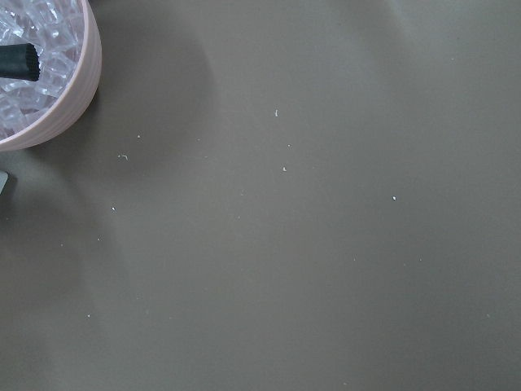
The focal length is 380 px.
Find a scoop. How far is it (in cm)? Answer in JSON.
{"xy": [19, 59], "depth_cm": 32.2}
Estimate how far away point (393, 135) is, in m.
0.387
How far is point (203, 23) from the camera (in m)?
0.408
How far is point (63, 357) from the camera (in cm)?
37.9
